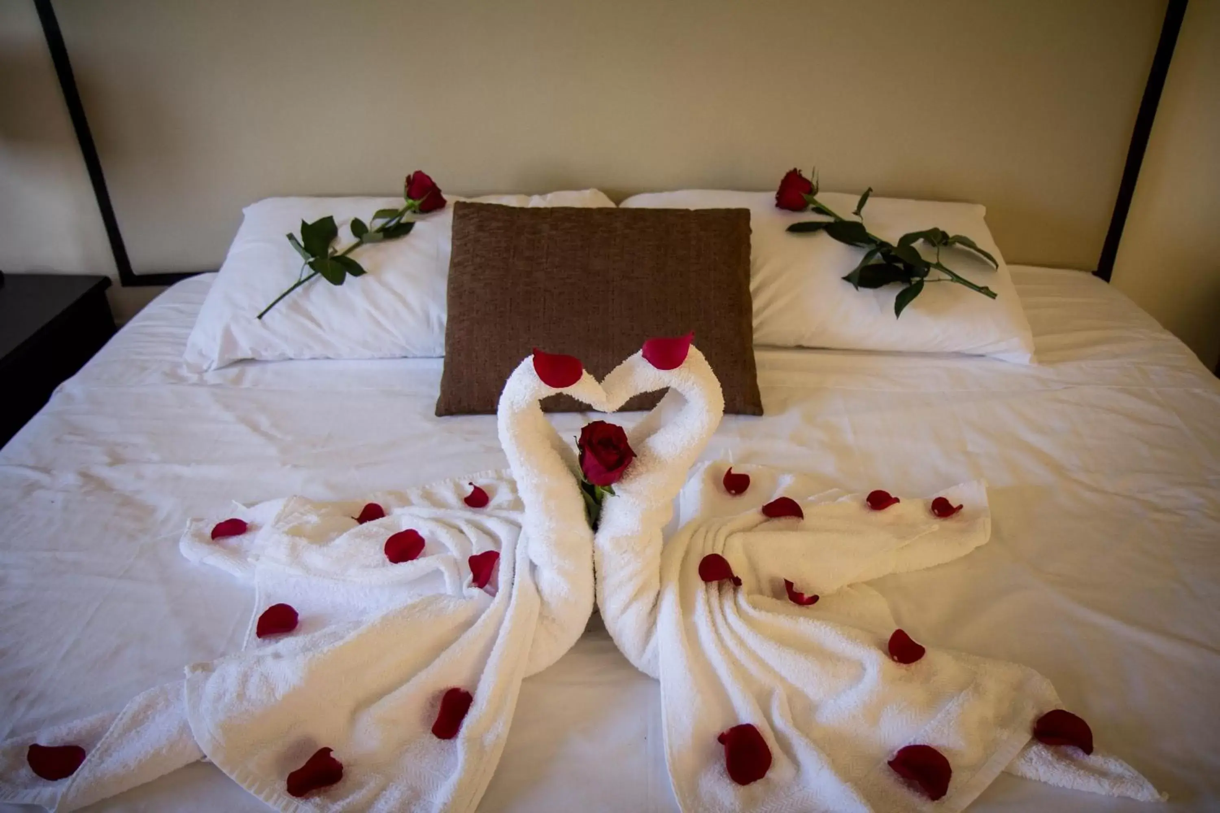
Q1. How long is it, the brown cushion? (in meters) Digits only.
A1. 0.48

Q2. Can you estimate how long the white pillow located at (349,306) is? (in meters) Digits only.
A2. 0.74

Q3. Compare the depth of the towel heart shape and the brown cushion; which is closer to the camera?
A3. towel heart shape

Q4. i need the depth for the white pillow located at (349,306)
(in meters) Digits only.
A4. 1.97

